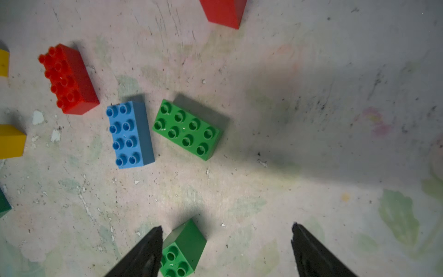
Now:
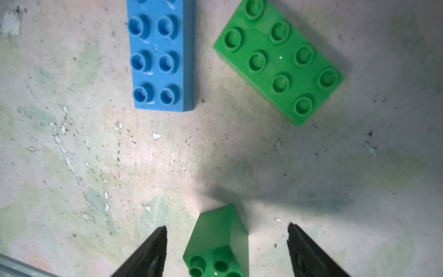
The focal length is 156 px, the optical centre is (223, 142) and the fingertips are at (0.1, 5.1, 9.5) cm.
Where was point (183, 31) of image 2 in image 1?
[137, 125]
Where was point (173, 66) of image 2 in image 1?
[133, 144]
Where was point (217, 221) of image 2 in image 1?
[179, 233]
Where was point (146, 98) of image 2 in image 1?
[122, 163]
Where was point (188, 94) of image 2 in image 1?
[147, 154]
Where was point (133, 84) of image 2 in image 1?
[116, 156]
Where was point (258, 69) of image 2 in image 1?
[173, 136]
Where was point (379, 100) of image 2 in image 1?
[256, 133]
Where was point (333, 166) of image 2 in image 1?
[244, 179]
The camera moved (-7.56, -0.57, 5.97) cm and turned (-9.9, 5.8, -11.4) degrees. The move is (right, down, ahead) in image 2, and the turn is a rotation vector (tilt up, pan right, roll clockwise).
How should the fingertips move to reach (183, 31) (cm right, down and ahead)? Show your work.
Match in image 1: (137, 125)
Lens distortion: small
With the camera's turn undone = (137, 125) rotated by (9.9, -5.8, 11.4) degrees = (119, 74)
Parallax in x = 119 − 183 = -64 px
Pixels from centre = 119 − 223 = -104 px
Depth = (focal length × move right − pixels from centre × move ahead) ÷ parallax = (156 × (-7.56) − (-104) × 5.97) ÷ (-64) = (-1179.36 − (-620.88)) ÷ (-64) = -558.48 ÷ (-64) = 8.7 cm
Right of the camera ≈ -2.2 cm
Down from the camera ≈ -5.8 cm
Offset = (right, down, depth) − fingertips = (-2.2, -5.8, 8.7) − (0.1, 5.1, 9.5) = (-2.3, -10.9, -0.8) cm
Between the fingers? no
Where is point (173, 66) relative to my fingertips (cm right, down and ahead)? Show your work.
Match in image 1: (133, 144)
Lens distortion: small
With the camera's turn undone = (133, 144) rotated by (9.9, -5.8, 11.4) degrees = (112, 95)
Parallax in x = 112 − 173 = -61 px
Pixels from centre = 112 − 223 = -111 px
Depth = (focal length × move right − pixels from centre × move ahead) ÷ parallax = (156 × (-7.56) − (-111) × 5.97) ÷ (-61) = (-1179.36 − (-662.67)) ÷ (-61) = -516.69 ÷ (-61) = 8.5 cm
Right of the camera ≈ -2.7 cm
Down from the camera ≈ -3.9 cm
Offset = (right, down, depth) − fingertips = (-2.7, -3.9, 8.5) − (0.1, 5.1, 9.5) = (-2.8, -9.0, -1.0) cm
Between the fingers? no
